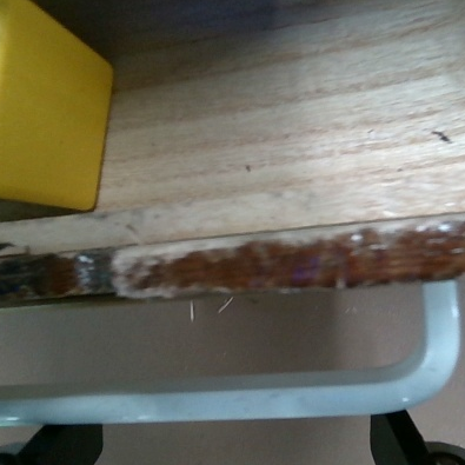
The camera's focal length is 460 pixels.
Q1. In this image, is the white handle at x=396, y=386 less than 2.9 centimetres from the tips of the fingers? Yes or no?
A1. No.

